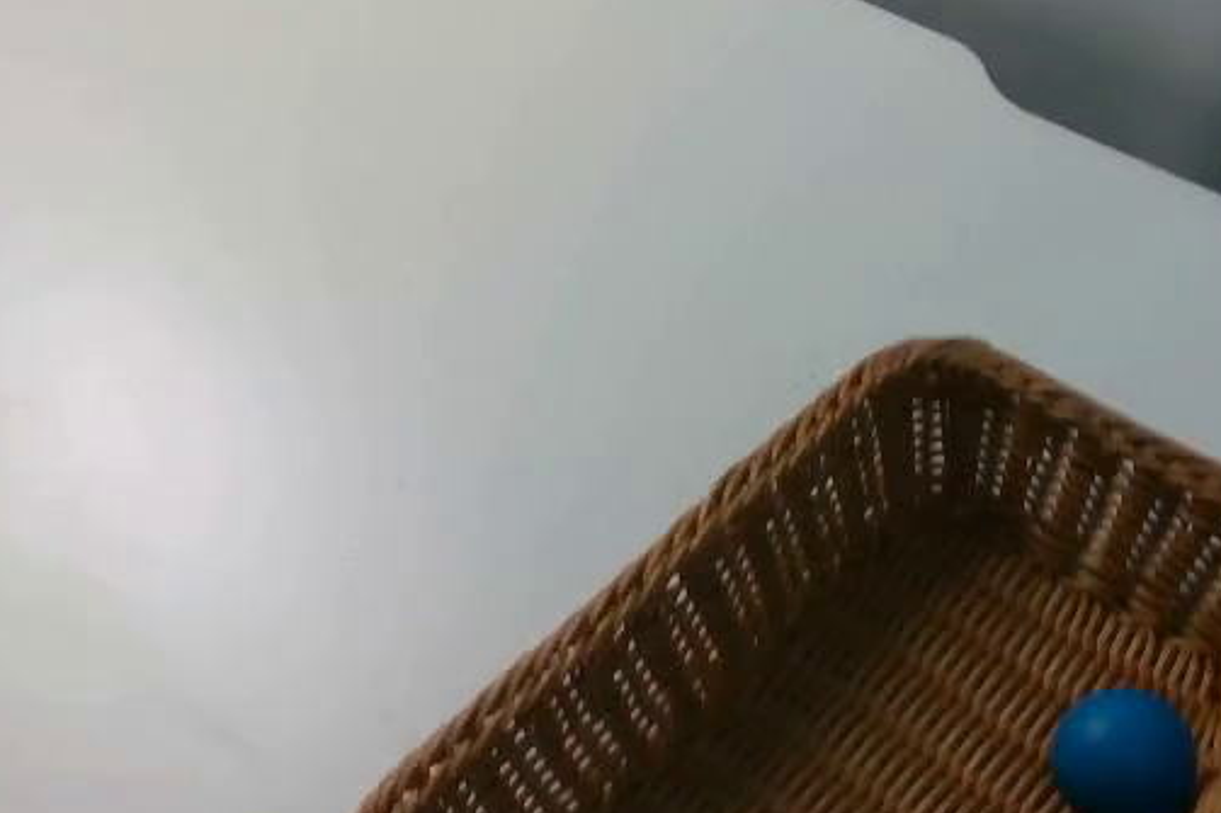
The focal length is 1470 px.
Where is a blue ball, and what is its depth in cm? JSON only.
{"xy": [1122, 755], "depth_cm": 44.7}
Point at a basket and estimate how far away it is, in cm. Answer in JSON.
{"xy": [848, 651], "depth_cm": 51.5}
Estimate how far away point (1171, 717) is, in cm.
45.6
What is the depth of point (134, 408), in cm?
59.5
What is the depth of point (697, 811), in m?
0.475
